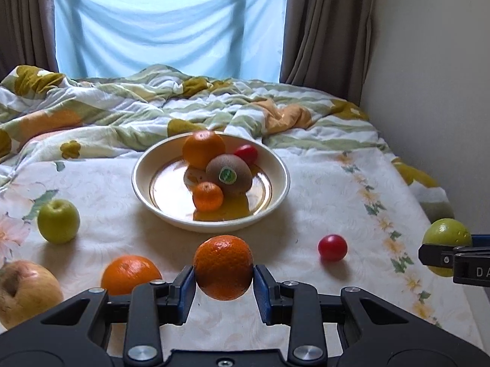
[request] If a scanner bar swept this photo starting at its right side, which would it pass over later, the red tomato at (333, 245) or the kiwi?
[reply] the kiwi
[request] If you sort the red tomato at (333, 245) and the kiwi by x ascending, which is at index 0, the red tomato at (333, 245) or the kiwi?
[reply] the kiwi
